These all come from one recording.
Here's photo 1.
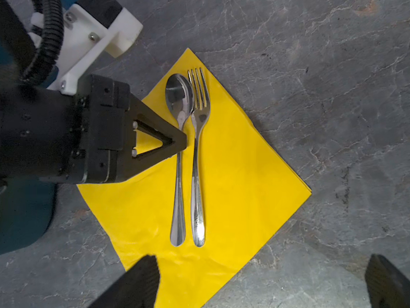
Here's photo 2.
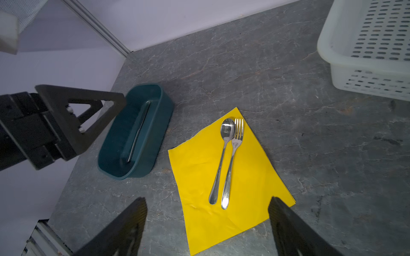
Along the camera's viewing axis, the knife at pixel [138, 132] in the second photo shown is 45.1 centimetres out.
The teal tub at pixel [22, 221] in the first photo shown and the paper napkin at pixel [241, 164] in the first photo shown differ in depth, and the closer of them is the paper napkin.
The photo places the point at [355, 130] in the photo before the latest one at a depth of 18.9 centimetres.
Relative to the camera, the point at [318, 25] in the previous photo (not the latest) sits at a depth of 21.2 centimetres.
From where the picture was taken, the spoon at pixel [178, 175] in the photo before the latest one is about 27.2 centimetres away.
